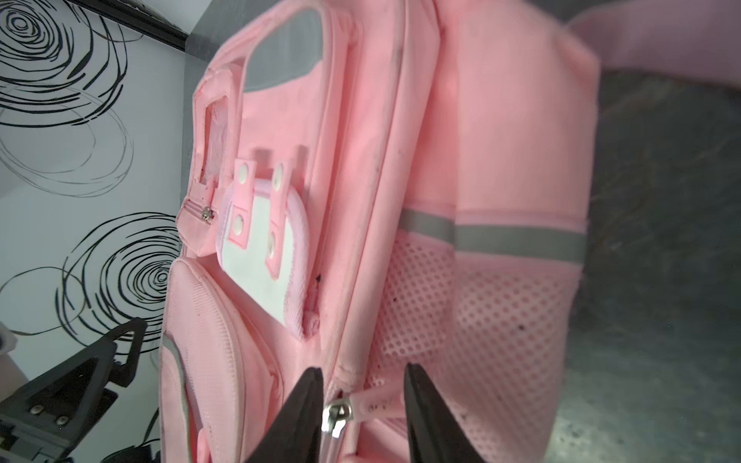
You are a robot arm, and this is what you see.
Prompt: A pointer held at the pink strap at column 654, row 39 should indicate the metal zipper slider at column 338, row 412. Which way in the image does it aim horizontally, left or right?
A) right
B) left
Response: B

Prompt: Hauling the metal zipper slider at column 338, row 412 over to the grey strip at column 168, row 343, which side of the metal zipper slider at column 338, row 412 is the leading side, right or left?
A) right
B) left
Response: B

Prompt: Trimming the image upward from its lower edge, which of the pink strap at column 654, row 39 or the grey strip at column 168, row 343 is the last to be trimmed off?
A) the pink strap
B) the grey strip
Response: A

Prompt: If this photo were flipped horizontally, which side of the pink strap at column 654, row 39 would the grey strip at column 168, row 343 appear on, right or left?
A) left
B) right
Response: B

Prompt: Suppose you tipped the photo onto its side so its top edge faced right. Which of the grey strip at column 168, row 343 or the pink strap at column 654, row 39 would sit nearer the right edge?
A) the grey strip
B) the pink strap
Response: B

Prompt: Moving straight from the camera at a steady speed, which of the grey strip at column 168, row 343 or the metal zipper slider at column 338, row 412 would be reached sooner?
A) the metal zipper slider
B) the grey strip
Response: A

